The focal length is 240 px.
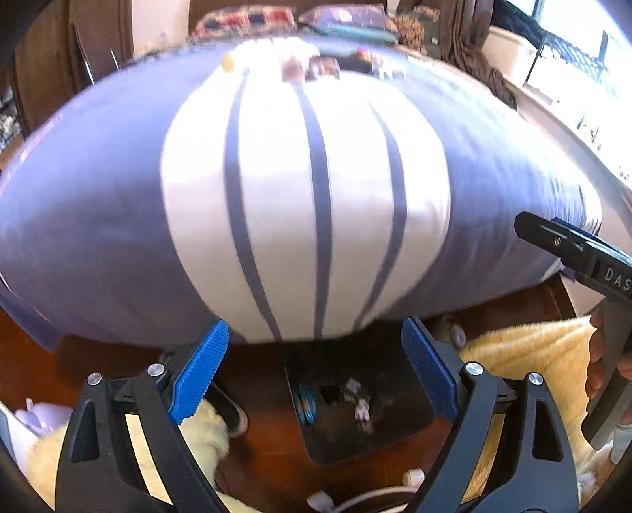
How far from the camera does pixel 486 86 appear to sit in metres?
0.80

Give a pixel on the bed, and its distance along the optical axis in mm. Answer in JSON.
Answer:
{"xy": [308, 190], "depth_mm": 145}

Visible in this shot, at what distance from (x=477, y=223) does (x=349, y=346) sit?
17.22 inches

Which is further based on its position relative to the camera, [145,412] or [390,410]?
[390,410]

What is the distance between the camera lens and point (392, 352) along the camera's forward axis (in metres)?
0.54

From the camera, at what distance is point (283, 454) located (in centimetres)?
39.4

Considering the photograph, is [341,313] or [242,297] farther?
[341,313]

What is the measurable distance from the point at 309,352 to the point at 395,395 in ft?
0.76

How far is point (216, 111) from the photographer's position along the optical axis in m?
0.15

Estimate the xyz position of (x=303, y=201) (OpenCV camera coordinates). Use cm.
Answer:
(-0.8, -3.3, 14.6)

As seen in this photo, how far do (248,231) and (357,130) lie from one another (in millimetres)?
101

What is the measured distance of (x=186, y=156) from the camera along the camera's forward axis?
5.11 inches

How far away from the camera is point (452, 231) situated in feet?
0.57

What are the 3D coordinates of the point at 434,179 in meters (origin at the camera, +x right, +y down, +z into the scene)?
(0.086, -0.055, 0.158)

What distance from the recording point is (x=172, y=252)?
14.6 cm

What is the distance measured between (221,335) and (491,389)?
0.372ft

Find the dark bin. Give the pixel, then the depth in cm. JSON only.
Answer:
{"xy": [356, 410], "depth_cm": 45.0}

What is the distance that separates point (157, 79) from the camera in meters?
0.26

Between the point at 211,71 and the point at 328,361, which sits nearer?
the point at 211,71
